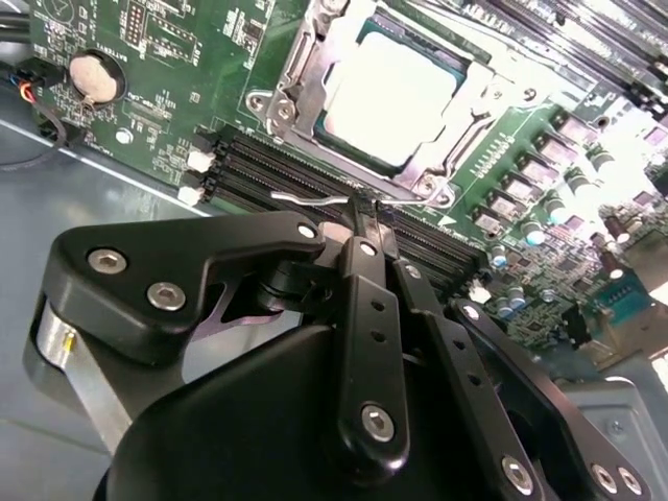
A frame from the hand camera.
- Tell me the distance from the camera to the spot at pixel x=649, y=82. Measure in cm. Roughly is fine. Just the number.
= 14
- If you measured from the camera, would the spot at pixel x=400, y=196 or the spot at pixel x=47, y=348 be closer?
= spot at pixel x=47, y=348
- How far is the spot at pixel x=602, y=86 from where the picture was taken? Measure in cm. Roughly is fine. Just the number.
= 15
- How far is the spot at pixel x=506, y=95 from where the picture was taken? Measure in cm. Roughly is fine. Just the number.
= 16
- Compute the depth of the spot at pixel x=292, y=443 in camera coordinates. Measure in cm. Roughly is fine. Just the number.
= 6
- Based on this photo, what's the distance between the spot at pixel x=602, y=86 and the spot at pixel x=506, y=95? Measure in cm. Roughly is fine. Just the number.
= 3
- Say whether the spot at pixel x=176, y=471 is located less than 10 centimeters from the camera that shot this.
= yep
